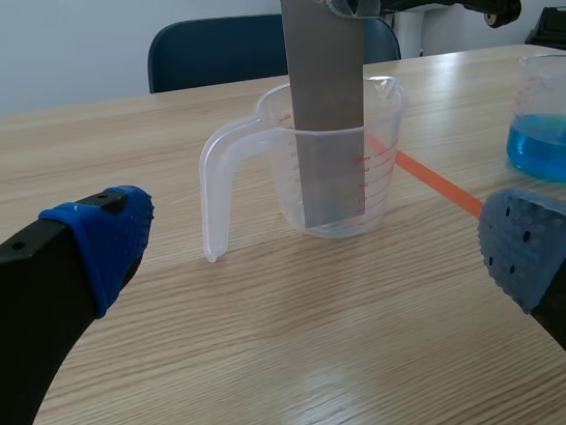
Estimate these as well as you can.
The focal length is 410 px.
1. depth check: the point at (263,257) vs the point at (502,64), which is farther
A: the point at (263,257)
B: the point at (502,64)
B: the point at (502,64)
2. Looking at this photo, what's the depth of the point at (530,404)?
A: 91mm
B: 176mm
B: 176mm
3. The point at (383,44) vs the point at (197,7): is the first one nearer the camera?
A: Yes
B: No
A: Yes
